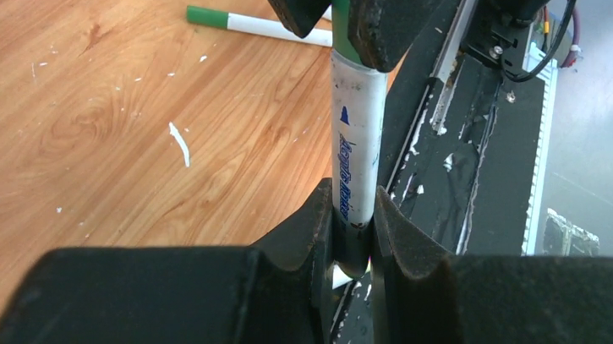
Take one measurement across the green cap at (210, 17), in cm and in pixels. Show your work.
Real size ≈ 3.0 cm
Edge pixels: (186, 13), (226, 20)
Size in the image = √((226 − 186)² + (20 − 13)²) = 41 px
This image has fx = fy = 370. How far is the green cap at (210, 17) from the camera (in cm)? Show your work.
Depth = focal length × real size / size in the image = 370 × 3.0 / 41 = 27.1 cm
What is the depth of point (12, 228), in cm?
19.2
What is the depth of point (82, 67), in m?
0.239
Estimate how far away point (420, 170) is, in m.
0.294
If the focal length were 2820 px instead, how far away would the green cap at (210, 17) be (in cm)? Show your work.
Depth = focal length × real size / size in the image = 2820 × 3.0 / 41 = 206.3 cm
